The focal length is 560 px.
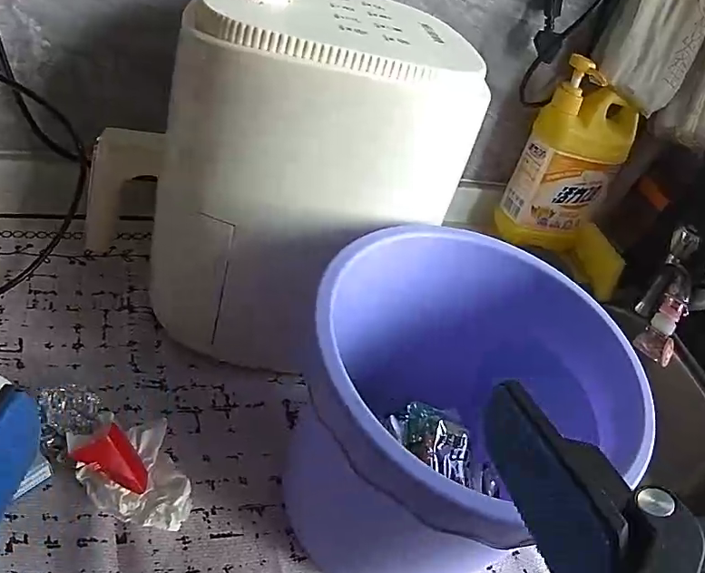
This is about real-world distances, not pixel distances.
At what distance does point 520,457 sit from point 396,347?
0.27 meters

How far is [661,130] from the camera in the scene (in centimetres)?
62.1

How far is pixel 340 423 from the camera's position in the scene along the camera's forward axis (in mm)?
220

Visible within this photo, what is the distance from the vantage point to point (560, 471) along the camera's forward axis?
0.293ft

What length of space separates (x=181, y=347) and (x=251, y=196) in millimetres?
161

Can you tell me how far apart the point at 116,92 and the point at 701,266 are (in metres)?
0.73

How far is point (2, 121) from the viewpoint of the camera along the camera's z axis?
0.43 meters

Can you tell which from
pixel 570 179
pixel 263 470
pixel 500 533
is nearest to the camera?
pixel 500 533

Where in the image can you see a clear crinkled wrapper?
(69, 408)

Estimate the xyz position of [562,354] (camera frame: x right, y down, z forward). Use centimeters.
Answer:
(13.6, 4.5, 34.1)

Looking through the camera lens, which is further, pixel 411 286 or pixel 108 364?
pixel 108 364

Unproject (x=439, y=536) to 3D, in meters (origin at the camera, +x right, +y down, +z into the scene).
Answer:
(0.041, 0.108, 0.225)

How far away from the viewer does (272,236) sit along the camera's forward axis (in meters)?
0.34

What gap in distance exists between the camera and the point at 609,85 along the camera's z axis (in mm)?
558

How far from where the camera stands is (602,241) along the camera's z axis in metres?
0.65

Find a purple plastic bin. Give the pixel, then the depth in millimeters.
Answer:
(450,339), 376 millimeters

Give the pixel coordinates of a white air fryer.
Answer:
(305, 158)

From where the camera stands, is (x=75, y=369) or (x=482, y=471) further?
(x=75, y=369)

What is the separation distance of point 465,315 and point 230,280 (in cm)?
15.7

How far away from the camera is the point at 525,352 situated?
0.36 metres

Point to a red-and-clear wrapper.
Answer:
(128, 467)
